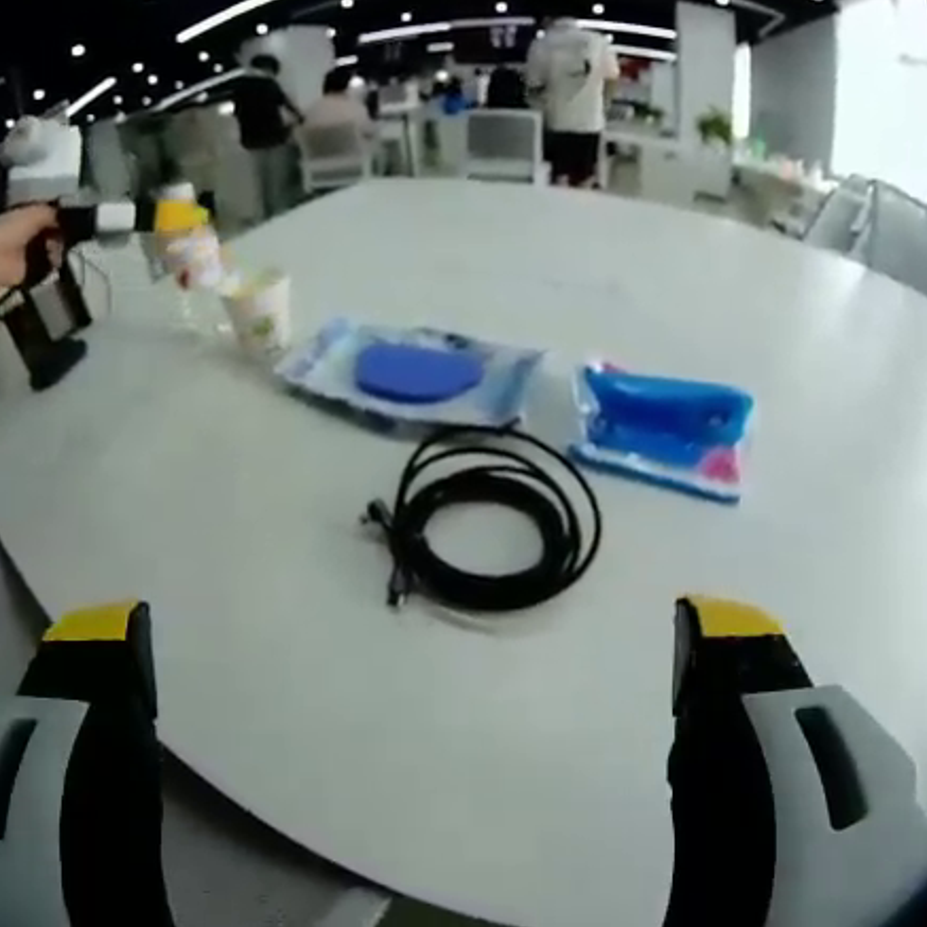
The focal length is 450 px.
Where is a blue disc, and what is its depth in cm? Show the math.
Location: (393, 372)
Opposite edges: (354, 368), (479, 382)
Apparent size = sqrt((479 - 354)^2 + (382 - 368)^2) = 126 px
Actual size: about 10.3 cm
Depth = focal length * actual size / apparent size = 450 * 10.3 / 126 = 36.8 cm
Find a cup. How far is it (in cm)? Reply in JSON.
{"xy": [257, 302], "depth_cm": 38.3}
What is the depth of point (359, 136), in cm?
261.4
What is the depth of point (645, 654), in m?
0.178
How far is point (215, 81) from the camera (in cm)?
342.5
